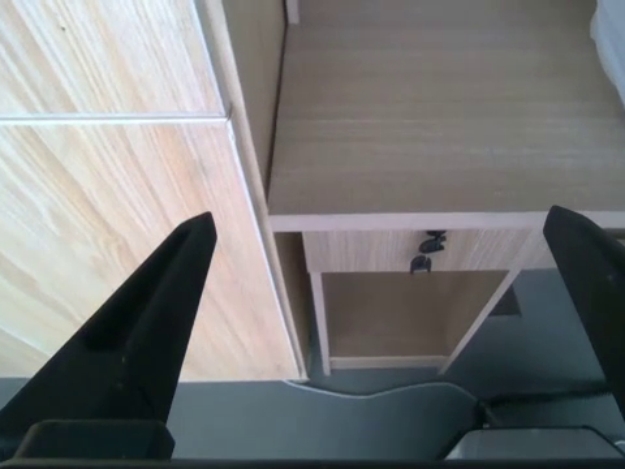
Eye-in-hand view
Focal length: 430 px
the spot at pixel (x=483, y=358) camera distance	103.2 cm.
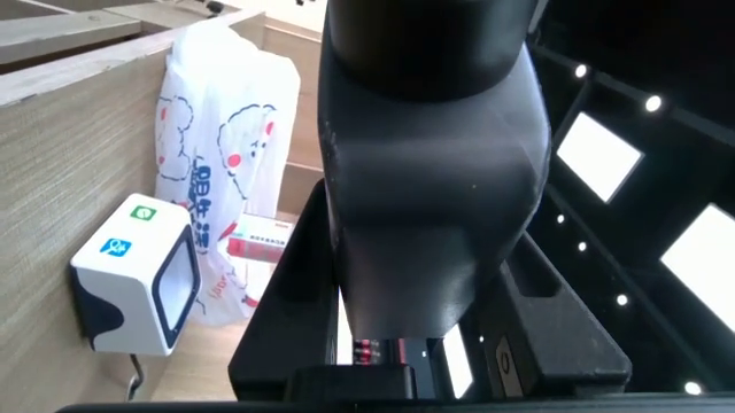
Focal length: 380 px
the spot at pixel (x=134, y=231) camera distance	30.7 cm.
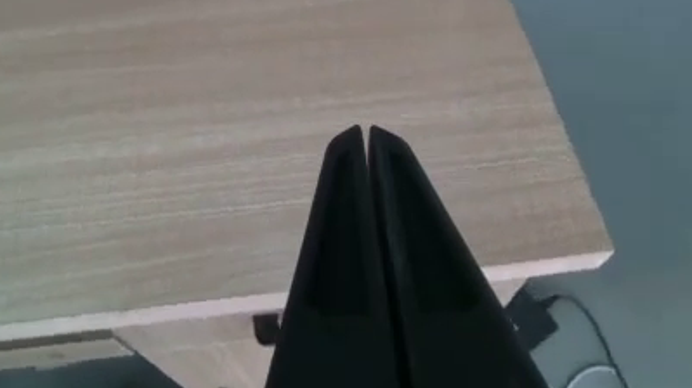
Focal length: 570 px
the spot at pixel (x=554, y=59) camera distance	149.7 cm.
